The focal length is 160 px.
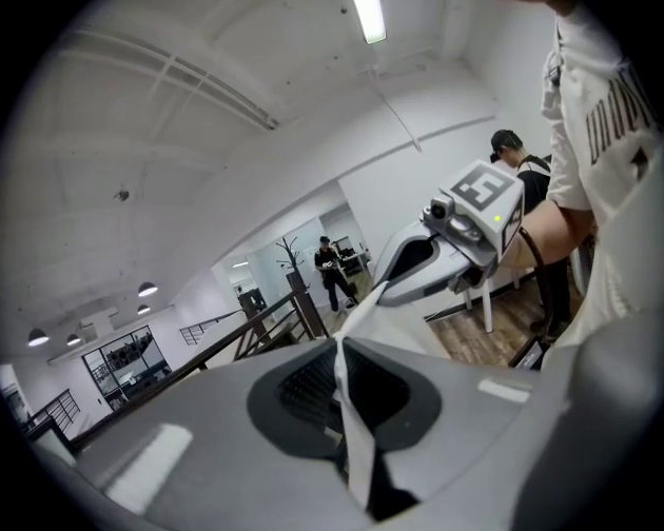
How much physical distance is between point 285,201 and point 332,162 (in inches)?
33.09

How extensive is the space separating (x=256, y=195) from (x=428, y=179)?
239.4 cm

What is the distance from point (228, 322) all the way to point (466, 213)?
11.421 ft

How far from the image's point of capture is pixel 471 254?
12.9 cm

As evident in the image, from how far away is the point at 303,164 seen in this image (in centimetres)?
189.1

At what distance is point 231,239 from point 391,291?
3.159 m

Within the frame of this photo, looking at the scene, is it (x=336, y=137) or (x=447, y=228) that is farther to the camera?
(x=336, y=137)

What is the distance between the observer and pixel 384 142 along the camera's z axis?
1.522 m

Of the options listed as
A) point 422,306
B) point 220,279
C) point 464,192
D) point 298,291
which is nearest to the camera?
point 464,192

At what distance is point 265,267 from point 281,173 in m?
3.384

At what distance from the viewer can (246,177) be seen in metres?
2.209

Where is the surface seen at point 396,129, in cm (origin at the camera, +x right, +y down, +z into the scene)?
(75.7, -160.5, 143.4)

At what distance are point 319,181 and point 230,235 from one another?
1928 millimetres

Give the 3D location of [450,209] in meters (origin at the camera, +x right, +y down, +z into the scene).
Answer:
(0.135, -0.064, 0.150)

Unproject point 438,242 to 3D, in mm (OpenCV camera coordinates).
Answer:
(122, -26, 160)

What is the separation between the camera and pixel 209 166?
2021mm

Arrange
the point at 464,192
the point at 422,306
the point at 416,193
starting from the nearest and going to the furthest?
the point at 464,192 < the point at 416,193 < the point at 422,306

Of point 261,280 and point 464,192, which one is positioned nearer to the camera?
point 464,192

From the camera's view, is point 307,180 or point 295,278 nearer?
point 307,180

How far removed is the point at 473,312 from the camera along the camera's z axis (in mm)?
1509

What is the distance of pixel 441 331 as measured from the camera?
5.157 ft

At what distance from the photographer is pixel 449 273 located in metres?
0.137

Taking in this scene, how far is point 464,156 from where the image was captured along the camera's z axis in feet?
4.236
